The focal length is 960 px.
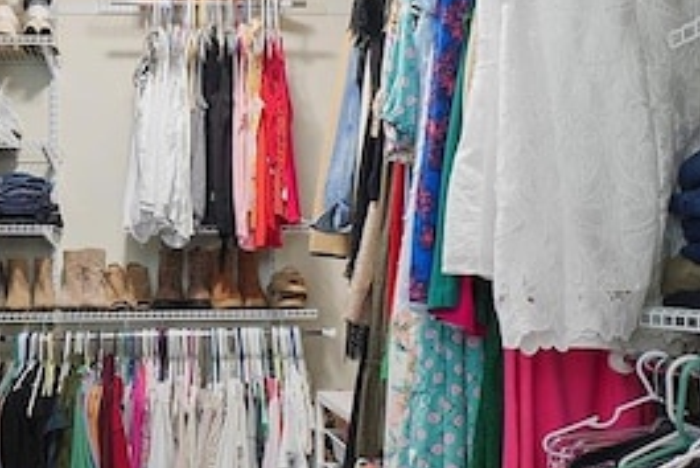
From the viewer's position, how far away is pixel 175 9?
3500 mm

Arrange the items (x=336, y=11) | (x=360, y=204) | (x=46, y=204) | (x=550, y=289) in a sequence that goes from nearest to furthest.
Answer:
(x=550, y=289) < (x=360, y=204) < (x=46, y=204) < (x=336, y=11)

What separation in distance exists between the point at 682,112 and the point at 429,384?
56cm

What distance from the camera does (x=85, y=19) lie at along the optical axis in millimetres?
3534

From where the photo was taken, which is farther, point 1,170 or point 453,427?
point 1,170

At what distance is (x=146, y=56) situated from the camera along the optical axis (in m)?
3.32

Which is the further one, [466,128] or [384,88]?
[384,88]

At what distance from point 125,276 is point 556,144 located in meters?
2.21

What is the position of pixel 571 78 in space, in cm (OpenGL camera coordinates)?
(31, 22, -149)

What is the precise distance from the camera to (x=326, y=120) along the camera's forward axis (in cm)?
377

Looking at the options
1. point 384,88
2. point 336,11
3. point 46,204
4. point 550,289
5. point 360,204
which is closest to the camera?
point 550,289

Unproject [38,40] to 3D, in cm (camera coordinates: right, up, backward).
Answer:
(-108, 68, -325)

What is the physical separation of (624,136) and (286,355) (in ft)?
6.35

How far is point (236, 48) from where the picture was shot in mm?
3306

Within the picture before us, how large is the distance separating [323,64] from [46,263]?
1288mm

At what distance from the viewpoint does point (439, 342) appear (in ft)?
5.40

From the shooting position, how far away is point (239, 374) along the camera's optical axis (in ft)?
10.6

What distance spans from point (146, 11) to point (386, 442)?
2357 mm

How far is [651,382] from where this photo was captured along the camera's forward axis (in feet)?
4.86

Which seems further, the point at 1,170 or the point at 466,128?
the point at 1,170

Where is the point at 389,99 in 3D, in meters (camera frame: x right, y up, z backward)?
(0.06, 0.23, -1.75)

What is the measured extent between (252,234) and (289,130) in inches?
14.6

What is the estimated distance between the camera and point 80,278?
3323 mm
